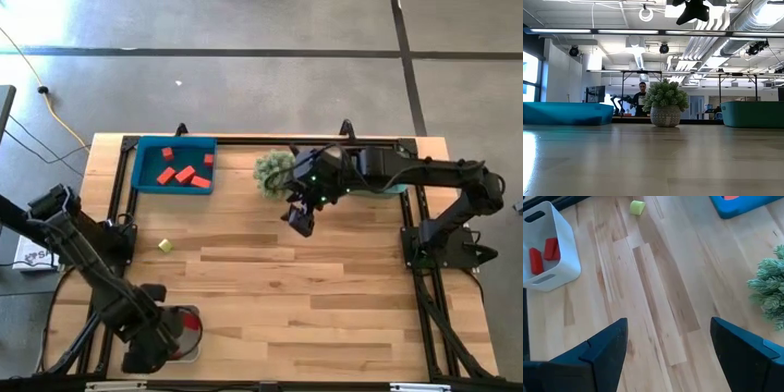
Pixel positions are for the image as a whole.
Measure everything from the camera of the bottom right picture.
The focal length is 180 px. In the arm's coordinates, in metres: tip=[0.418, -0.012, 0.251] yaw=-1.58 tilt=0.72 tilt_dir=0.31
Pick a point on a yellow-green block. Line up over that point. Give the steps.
Yellow-green block: pixel (637, 207)
Going straight down, the gripper lands at: (694, 342)
Gap right in the image: about -0.118 m
Gap up in the image: about 0.330 m
Image right, in the arm's axes = (cos(yaw), sin(yaw)) = (cos(-1.58), sin(-1.58)) = (-0.009, -1.000)
Image up, in the arm's axes = (-sin(yaw), cos(yaw)) = (1.000, -0.009)
Move = gap right * image right + gap up * image up = -0.118 * (-0.009, -1.000) + 0.330 * (1.000, -0.009) = (0.331, 0.115) m
New position = tip + move = (0.418, -0.012) + (0.331, 0.115) = (0.749, 0.103) m
Distance to move = sqrt(0.331^2 + 0.115^2) = 0.350 m
Lined up before moving (within 0.02 m)? 0.350 >= 0.02, so no
